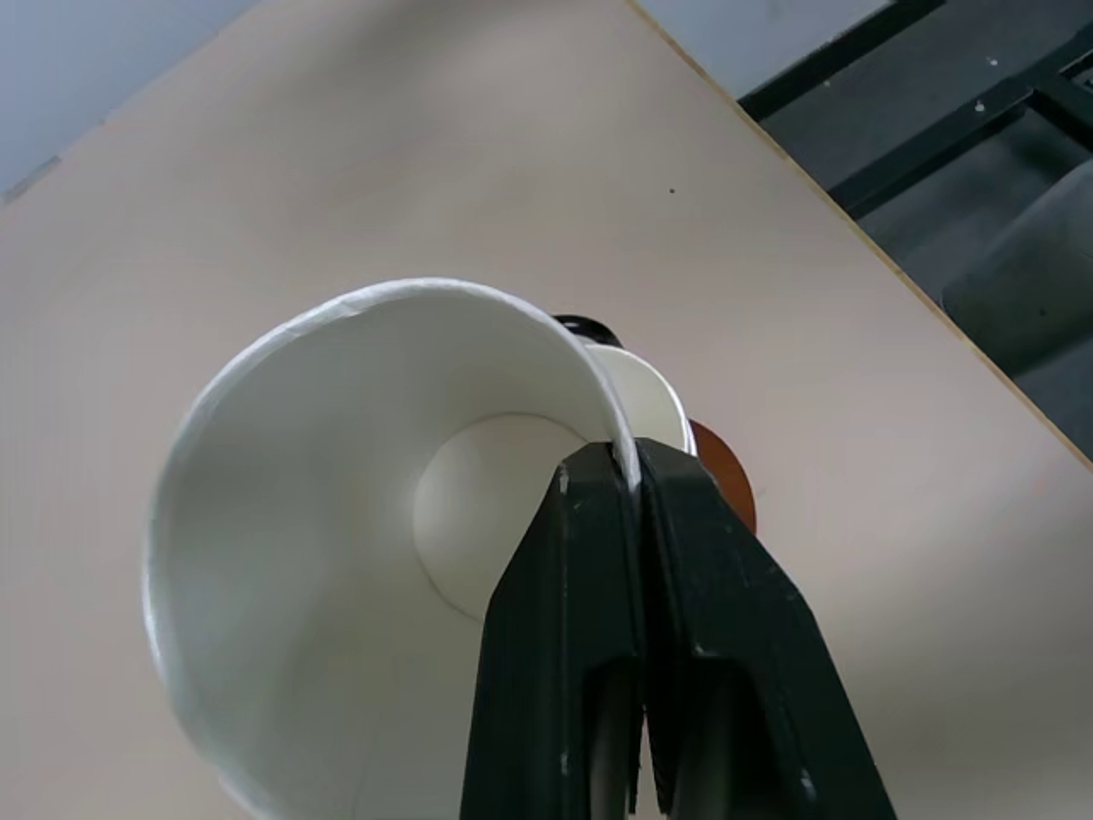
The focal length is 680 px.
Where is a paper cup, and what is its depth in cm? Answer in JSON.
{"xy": [320, 573], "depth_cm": 12.3}
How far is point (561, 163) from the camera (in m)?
0.375
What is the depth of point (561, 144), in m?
0.379
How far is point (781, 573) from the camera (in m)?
0.066
